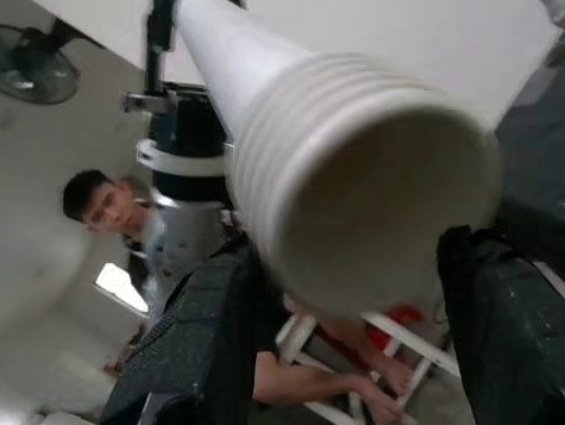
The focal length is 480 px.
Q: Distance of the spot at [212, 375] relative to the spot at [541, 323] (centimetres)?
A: In the real scene, the spot at [541, 323] and the spot at [212, 375] are separated by 4.4 cm, point to point.
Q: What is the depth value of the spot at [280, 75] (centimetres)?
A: The camera sees the spot at [280, 75] at a depth of 9.9 cm.
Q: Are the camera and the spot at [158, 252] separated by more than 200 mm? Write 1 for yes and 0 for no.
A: 1
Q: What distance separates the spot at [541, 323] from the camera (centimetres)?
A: From the lens, the spot at [541, 323] is about 6.4 cm away.
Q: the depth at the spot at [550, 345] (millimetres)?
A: The spot at [550, 345] lies at roughly 61 mm from the camera.
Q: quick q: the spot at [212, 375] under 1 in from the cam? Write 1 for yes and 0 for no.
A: 0
